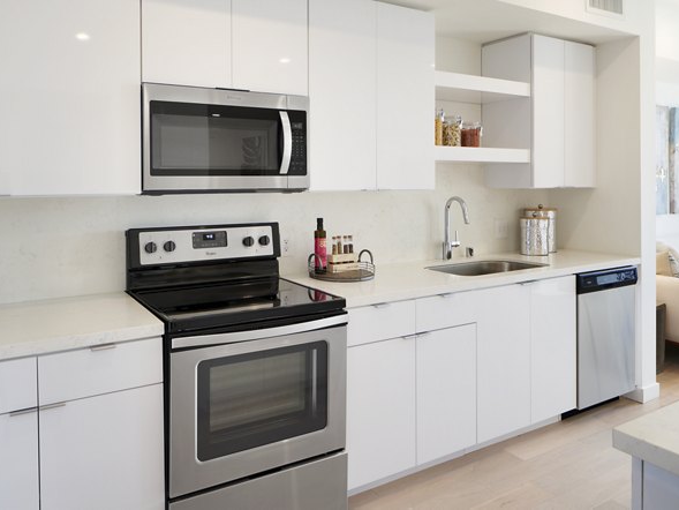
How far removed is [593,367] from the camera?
3.36m

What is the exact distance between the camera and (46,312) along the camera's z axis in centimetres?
210

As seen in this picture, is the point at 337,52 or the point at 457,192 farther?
the point at 457,192

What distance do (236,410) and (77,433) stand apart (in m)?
0.52

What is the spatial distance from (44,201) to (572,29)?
2.94m

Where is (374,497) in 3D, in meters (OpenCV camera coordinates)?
(0.15, 1.06, 2.56)

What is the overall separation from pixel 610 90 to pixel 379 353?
7.99 ft

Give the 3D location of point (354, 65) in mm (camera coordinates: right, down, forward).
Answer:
(68, -860, 2649)

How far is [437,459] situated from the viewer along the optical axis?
278cm

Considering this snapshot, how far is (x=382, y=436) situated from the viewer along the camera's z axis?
2.51m

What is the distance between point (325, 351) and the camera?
2252 mm

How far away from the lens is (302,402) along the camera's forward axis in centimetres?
221

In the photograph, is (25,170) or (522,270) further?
(522,270)

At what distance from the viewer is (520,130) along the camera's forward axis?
11.5ft

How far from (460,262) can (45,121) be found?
2.28 meters

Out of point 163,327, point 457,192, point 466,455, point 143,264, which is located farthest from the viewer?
point 457,192

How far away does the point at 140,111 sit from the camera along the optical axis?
83.7 inches

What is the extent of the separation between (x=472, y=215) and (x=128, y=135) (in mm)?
2243

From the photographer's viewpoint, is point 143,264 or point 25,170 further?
point 143,264

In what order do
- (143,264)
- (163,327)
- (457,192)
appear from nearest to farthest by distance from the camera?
(163,327), (143,264), (457,192)

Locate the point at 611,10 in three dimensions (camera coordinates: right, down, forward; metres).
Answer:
(1.57, -1.40, 3.37)

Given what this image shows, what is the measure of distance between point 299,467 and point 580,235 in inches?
103

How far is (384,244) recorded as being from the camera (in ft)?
10.7
